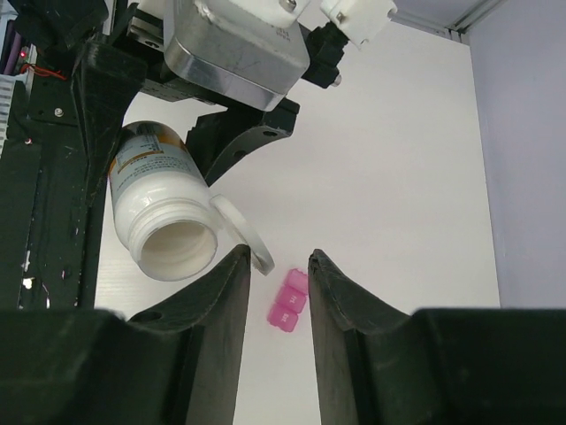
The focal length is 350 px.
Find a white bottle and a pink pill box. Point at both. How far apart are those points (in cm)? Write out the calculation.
White bottle: pixel (170, 219), depth ≈ 14.9 cm
Pink pill box: pixel (289, 305), depth ≈ 49.3 cm
Gap across the image ≈ 14.1 cm
Depth gap = 49.3 - 14.9 = 34.4 cm
Total distance = √(gap across the image² + depth gap²) = √(14.1² + 34.4²) = 37.2 cm
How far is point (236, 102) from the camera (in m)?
0.192
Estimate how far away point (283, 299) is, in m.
0.492
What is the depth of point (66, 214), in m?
0.435
